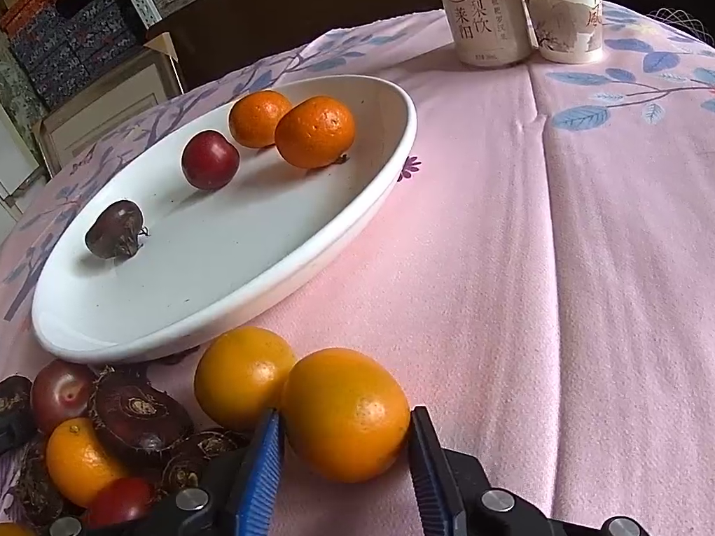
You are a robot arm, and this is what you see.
**Question:** Is the large orange seen at (x=345, y=413) too wide to grasp if the fingers open to 2 centimeters? (Y/N)
**Answer:** Y

**Question:** The white oval plate seen at (x=225, y=255) is the goal; which way does the large orange seen at (x=345, y=413) move relative to the camera: farther or closer?
**Answer:** farther

**Question:** which way does the large orange seen at (x=345, y=413) need to move to get to the white oval plate seen at (x=225, y=255)? left or right?
**Answer:** left

**Question:** Vertically in the frame, which direction is the white oval plate seen at (x=225, y=255) from the large orange seen at (x=345, y=413): down or up?
**Answer:** up

